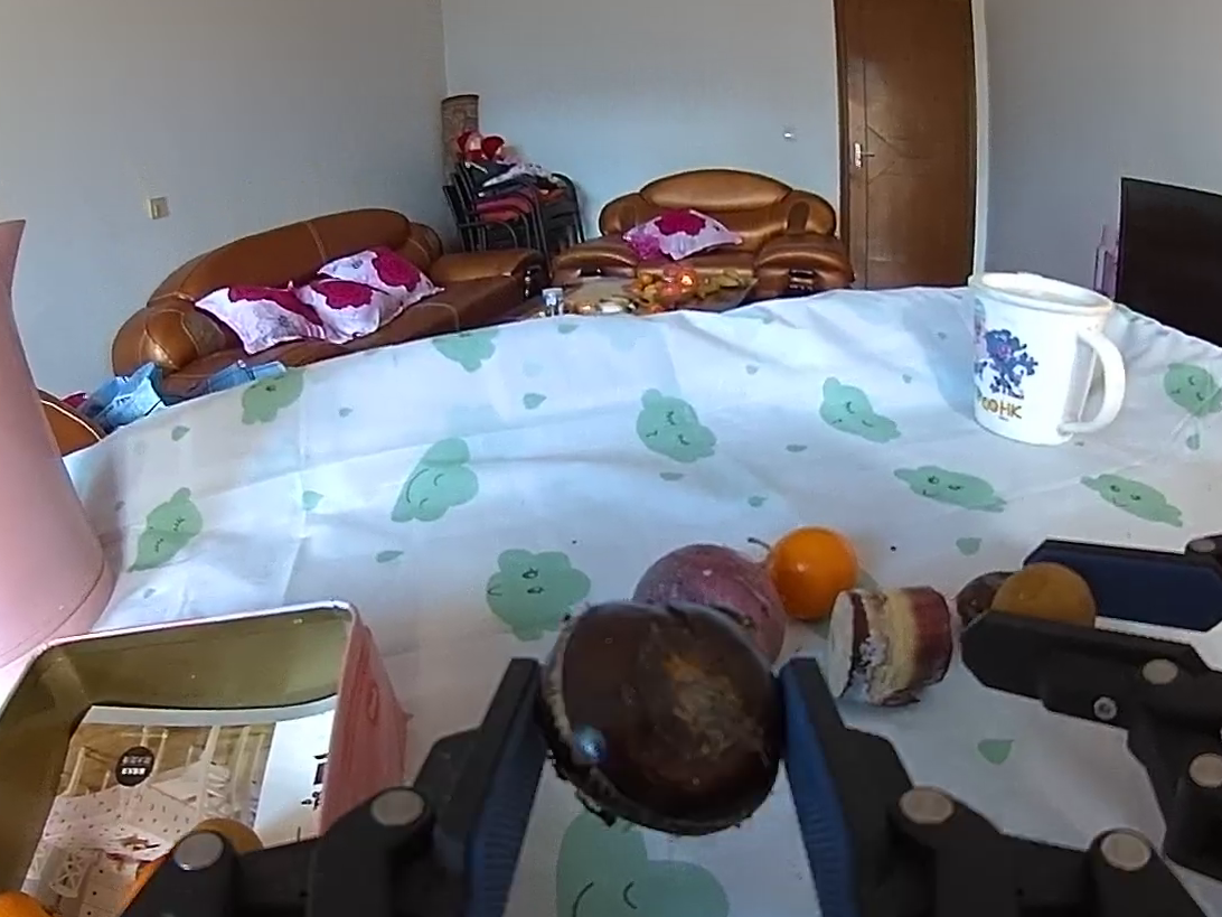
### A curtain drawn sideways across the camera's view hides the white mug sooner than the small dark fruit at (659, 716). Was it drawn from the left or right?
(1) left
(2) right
2

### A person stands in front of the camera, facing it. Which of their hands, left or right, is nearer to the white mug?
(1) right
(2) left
2

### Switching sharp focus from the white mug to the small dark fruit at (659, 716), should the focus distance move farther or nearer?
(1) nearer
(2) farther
1

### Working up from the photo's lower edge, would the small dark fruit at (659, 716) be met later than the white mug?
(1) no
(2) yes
1

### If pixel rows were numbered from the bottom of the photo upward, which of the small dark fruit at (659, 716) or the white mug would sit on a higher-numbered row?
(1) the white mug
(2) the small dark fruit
1

